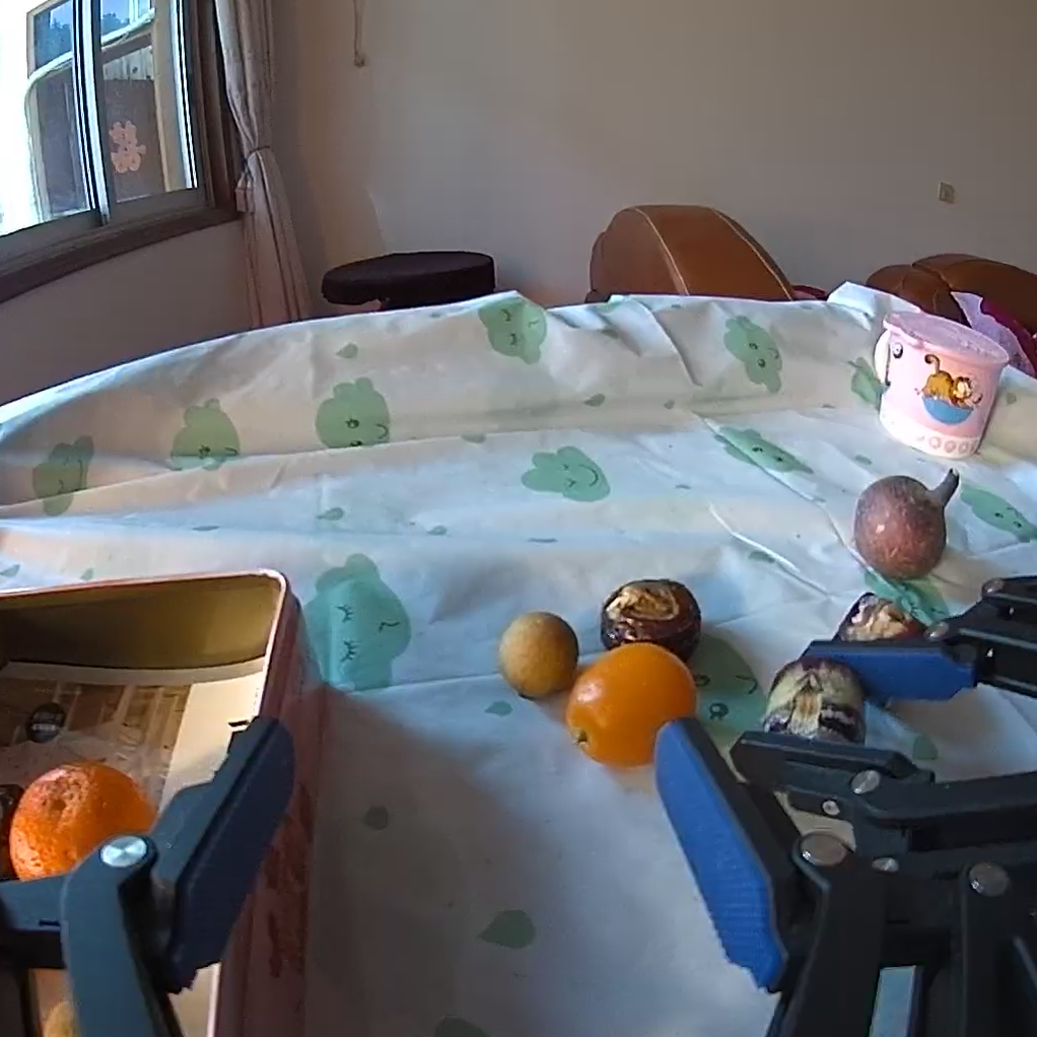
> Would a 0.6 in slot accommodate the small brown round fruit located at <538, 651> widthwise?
No.
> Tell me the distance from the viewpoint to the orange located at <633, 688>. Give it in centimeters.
Roughly 16.7 cm.
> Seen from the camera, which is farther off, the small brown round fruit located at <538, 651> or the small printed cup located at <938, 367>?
The small printed cup.
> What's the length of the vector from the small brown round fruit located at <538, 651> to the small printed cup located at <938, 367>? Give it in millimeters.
Roughly 351 mm.
